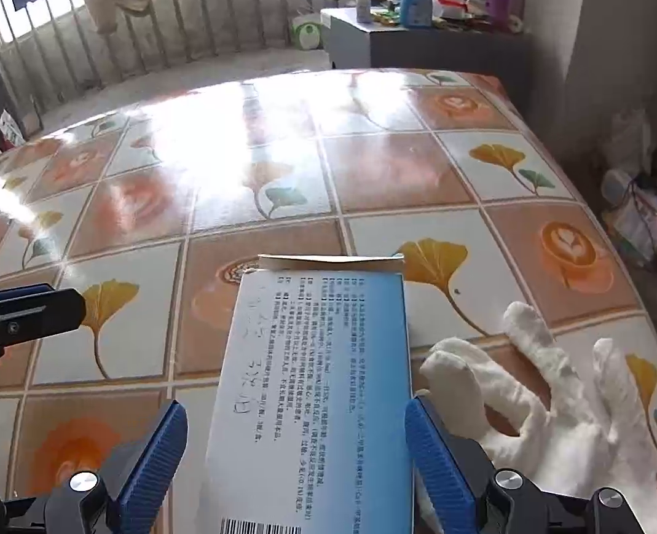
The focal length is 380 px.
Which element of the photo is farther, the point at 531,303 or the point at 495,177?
the point at 495,177

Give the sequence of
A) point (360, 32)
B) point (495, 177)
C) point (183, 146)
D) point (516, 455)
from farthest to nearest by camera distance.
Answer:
point (360, 32)
point (183, 146)
point (495, 177)
point (516, 455)

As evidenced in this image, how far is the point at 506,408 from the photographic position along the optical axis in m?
0.136

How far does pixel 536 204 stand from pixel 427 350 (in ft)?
0.419

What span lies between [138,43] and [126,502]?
235.1 cm

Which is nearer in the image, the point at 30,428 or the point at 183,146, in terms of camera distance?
the point at 30,428

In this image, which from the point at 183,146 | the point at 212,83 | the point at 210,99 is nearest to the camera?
the point at 183,146

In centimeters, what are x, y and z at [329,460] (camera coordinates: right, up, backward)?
(0.1, -5.2, -9.2)

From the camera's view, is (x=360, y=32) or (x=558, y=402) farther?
(x=360, y=32)

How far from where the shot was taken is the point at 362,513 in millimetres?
82

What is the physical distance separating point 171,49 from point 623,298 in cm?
231.4

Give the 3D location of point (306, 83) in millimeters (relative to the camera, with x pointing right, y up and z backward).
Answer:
(-17, 174, -324)

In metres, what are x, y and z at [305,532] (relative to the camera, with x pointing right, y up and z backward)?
(-0.005, -0.069, -0.081)

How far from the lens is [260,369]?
11.2 centimetres

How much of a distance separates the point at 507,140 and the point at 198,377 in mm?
264

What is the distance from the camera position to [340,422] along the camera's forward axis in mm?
99

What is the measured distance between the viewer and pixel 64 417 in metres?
0.133

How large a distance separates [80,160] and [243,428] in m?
0.295

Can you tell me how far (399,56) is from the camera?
827mm

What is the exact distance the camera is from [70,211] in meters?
0.222

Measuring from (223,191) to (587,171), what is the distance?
134.4cm

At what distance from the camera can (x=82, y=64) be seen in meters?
1.627

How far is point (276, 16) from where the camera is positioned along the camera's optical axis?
180.0 cm
